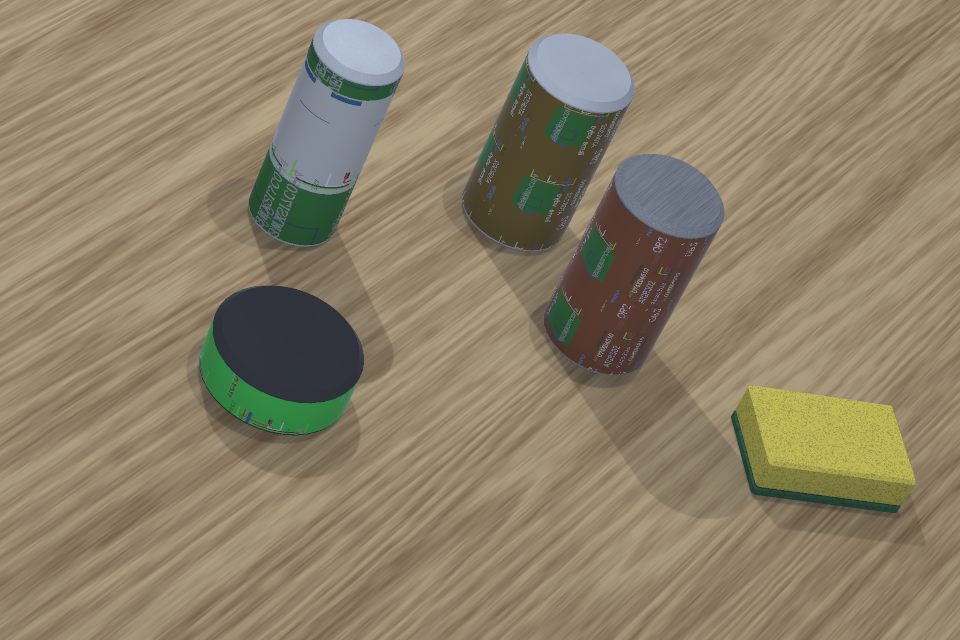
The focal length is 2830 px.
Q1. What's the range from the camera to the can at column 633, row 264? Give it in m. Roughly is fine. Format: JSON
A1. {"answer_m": 1.6}

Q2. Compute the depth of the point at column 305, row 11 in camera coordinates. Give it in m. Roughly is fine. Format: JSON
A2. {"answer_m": 1.8}

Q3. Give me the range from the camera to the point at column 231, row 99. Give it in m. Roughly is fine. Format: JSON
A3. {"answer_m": 1.7}

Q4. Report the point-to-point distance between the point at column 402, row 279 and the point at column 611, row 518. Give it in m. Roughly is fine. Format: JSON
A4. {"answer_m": 0.2}

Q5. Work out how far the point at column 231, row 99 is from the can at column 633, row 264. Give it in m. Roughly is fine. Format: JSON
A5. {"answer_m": 0.3}

